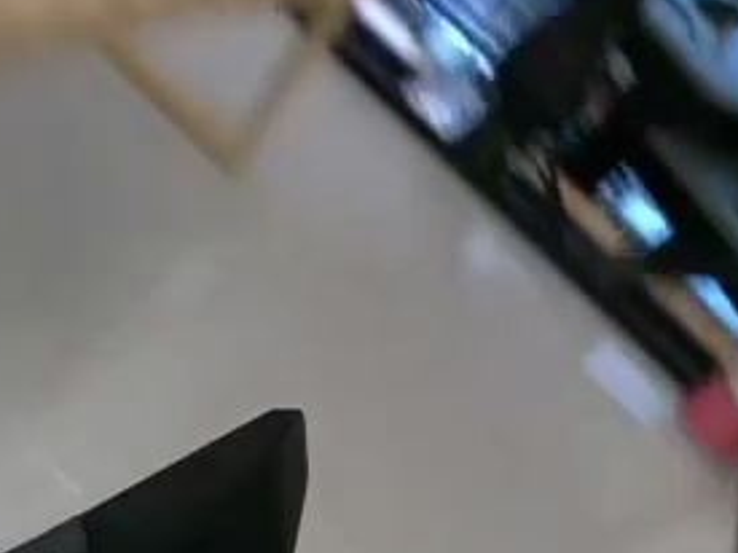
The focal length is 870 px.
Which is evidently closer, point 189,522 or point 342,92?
point 189,522

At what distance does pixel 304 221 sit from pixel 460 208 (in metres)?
0.183

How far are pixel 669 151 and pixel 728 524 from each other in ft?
1.672

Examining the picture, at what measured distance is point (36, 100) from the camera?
0.521 m

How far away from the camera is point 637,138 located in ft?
3.368

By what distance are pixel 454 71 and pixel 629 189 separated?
0.295 metres

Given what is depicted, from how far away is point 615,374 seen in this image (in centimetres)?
70.2

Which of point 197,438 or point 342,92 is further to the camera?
point 342,92

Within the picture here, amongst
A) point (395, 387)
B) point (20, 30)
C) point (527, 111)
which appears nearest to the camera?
point (20, 30)

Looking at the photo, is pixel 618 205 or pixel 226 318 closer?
pixel 226 318

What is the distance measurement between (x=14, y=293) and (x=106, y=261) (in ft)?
0.184

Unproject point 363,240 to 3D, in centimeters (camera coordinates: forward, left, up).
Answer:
(61.8, 0.2, 2.5)

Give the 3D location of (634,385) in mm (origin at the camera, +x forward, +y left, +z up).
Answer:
(706, -223, -91)

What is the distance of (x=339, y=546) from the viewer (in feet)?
1.412

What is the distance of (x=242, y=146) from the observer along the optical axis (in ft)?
1.888

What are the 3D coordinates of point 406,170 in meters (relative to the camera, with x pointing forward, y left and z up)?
(0.719, -0.033, 0.087)

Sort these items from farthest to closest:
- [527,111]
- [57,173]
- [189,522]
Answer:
[527,111]
[57,173]
[189,522]

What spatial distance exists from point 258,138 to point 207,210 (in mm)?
81

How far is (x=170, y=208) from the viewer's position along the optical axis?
0.526 metres

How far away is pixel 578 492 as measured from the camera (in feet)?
1.867

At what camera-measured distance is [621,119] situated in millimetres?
1060

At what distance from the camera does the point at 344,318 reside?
55.0 centimetres

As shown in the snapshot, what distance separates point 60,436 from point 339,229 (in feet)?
0.878
